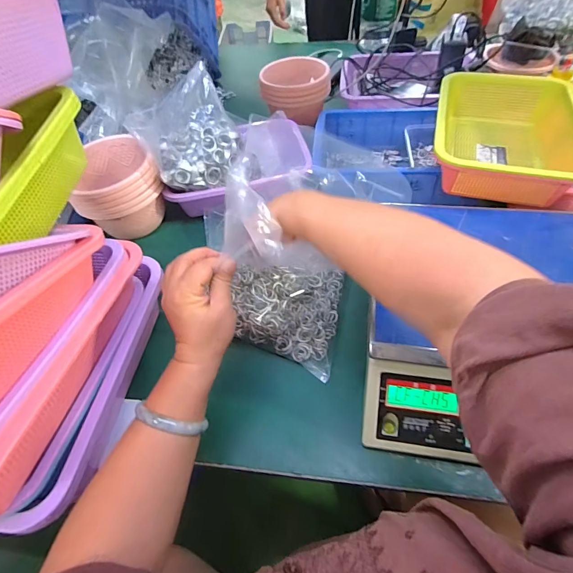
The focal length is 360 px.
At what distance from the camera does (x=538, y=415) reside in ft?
0.564

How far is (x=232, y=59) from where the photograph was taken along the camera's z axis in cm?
126.8

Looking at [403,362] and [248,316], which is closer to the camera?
[403,362]

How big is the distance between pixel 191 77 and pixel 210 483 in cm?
98.4

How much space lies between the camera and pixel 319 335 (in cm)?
48.0

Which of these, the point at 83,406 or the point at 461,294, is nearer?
the point at 461,294

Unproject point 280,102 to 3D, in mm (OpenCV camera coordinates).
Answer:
(-13, -389, 730)

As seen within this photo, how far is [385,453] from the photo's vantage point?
0.405 metres

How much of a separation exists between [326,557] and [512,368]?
0.193 meters

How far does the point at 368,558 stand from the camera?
0.248m

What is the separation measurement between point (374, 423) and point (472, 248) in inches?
9.37

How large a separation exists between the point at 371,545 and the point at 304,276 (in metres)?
0.320

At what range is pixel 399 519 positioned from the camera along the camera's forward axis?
267mm

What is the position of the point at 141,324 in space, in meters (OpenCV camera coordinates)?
(-0.171, 0.043, 0.430)

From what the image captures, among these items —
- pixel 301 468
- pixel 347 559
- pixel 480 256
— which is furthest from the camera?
pixel 301 468

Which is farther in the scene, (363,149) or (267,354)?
(363,149)

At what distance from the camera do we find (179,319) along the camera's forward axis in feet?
1.095

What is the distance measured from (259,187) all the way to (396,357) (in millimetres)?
360

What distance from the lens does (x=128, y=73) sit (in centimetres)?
62.1

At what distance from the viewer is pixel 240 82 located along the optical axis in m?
1.279

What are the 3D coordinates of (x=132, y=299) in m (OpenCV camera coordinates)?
(-0.189, 0.015, 0.445)

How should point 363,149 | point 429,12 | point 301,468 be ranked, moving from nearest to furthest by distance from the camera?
point 301,468, point 363,149, point 429,12

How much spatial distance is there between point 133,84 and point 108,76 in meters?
0.041
